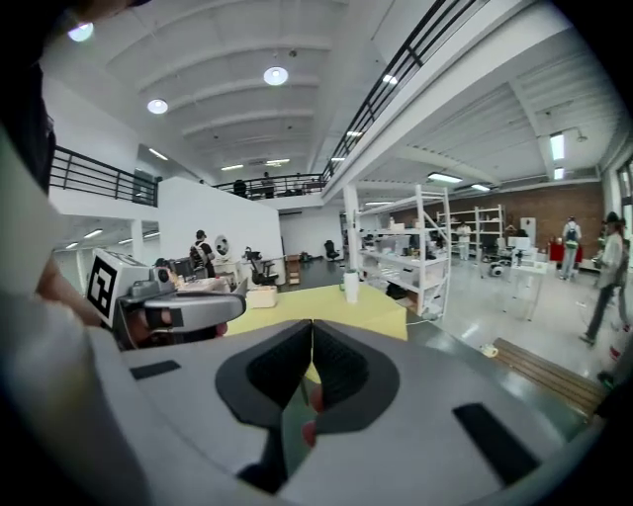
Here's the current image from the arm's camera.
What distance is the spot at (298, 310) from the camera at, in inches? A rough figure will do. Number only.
39
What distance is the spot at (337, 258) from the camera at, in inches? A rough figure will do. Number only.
283
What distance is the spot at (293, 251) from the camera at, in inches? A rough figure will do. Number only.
273
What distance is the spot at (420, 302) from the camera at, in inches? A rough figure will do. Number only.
67
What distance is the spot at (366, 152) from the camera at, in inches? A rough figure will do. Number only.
91
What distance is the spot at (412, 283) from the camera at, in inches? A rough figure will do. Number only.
73
